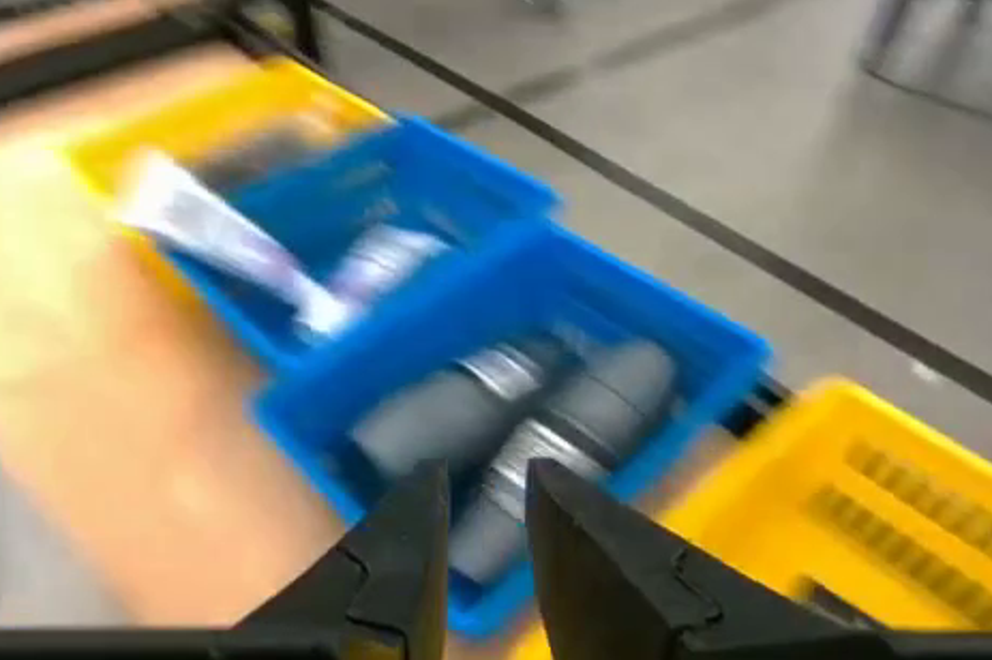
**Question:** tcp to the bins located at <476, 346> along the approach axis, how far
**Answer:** I'd say 19.0 cm.

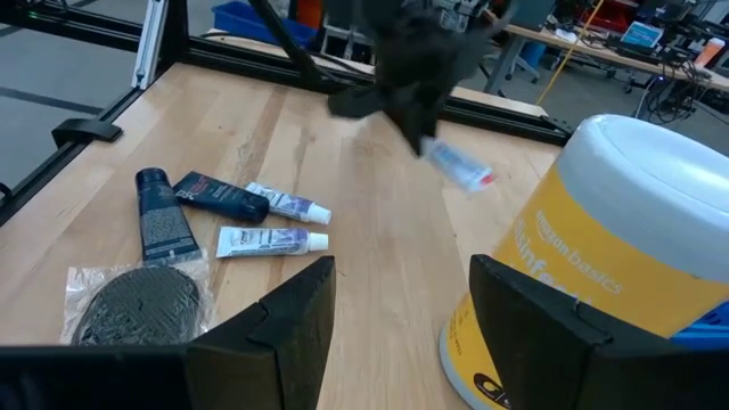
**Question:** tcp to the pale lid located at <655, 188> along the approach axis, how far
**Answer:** I'd say 5.6 cm.

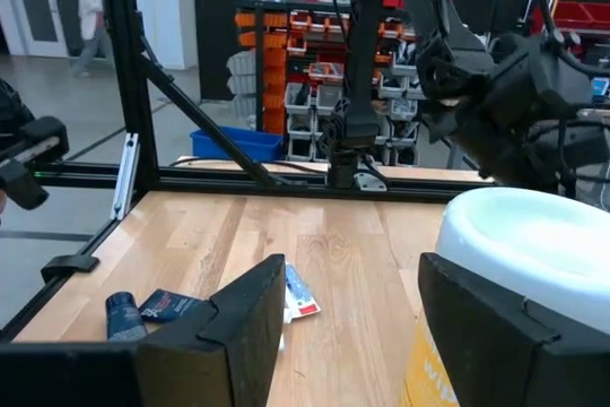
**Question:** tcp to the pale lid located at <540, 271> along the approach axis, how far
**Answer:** I'd say 4.5 cm.

